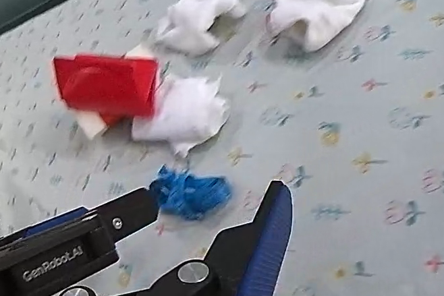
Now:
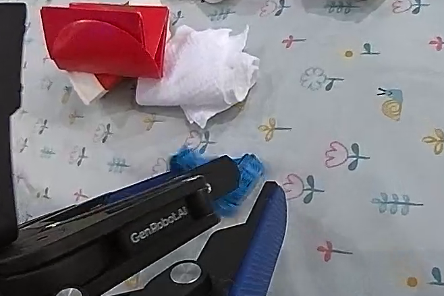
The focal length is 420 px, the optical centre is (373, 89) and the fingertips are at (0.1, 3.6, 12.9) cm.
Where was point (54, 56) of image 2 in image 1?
[65, 98]
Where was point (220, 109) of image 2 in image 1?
[198, 142]
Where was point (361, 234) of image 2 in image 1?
[302, 236]
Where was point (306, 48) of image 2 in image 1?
[266, 91]
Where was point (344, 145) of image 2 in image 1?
[292, 168]
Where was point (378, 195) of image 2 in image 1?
[316, 206]
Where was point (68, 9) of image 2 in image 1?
[75, 60]
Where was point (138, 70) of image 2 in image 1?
[134, 110]
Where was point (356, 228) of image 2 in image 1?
[299, 231]
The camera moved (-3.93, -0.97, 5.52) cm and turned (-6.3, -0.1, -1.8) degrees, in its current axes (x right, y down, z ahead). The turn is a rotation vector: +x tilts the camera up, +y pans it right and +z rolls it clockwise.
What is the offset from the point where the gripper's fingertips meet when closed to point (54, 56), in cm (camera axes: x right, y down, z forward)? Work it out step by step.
Same point in image 1: (65, 98)
Lens distortion: too large to triangulate
Depth by eye ≈ 23.3 cm
Right of the camera ≈ -22.6 cm
Down from the camera ≈ -2.3 cm
From the fingertips = (right, down, depth) - fingertips = (-22.6, -2.3, 23.3) - (0.1, 3.6, 12.9) = (-22.7, -5.9, 10.4) cm
Between the fingers? no
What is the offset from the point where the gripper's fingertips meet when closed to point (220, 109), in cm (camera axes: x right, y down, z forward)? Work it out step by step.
Same point in image 1: (198, 142)
Lens distortion: too large to triangulate
Depth by eye ≈ 24.3 cm
Right of the camera ≈ -9.3 cm
Down from the camera ≈ 1.2 cm
From the fingertips = (right, down, depth) - fingertips = (-9.3, 1.2, 24.3) - (0.1, 3.6, 12.9) = (-9.4, -2.4, 11.4) cm
Between the fingers? no
